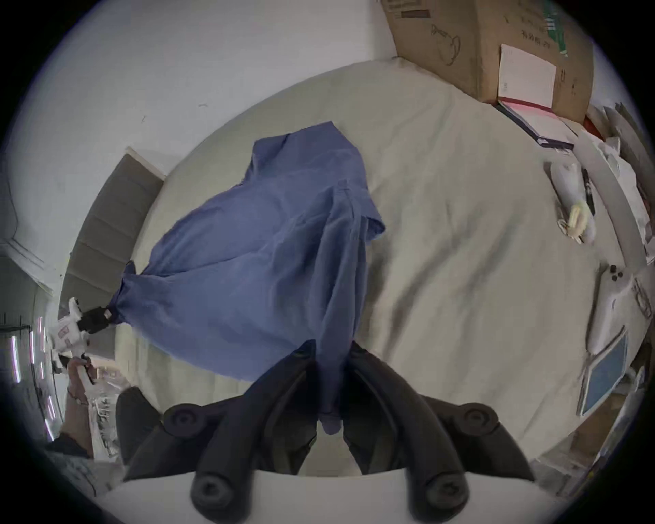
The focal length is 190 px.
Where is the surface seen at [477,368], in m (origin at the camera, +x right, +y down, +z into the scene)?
(0.135, 0.095, 0.122)

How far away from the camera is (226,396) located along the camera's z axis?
19.2 cm

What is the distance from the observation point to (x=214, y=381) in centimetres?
20.9

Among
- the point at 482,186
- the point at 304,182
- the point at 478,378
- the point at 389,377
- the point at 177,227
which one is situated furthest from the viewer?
the point at 177,227

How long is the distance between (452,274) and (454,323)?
0.152ft

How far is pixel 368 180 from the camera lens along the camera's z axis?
9.33 inches

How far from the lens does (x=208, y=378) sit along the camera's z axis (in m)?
0.21

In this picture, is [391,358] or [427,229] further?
[427,229]

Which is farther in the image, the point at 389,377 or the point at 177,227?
the point at 177,227

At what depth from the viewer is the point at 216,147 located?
1.910 feet

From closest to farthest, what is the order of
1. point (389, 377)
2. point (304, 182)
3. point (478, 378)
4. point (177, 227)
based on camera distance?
point (389, 377)
point (478, 378)
point (304, 182)
point (177, 227)

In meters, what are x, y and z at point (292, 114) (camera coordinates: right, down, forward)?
(-0.096, -0.400, 0.422)

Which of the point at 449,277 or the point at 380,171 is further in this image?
the point at 380,171

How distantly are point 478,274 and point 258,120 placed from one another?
71.7 cm

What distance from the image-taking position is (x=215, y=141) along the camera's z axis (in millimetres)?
638

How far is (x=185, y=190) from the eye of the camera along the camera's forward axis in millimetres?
530

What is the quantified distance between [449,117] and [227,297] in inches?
18.41

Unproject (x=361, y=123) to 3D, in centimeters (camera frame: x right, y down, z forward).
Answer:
(6.3, -25.8, 29.6)

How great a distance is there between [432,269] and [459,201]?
9.3 cm

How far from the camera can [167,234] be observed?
36.7cm

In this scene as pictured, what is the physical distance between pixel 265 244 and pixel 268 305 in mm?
84

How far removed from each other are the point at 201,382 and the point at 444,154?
1.591 ft

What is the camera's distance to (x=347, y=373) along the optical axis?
8.1cm
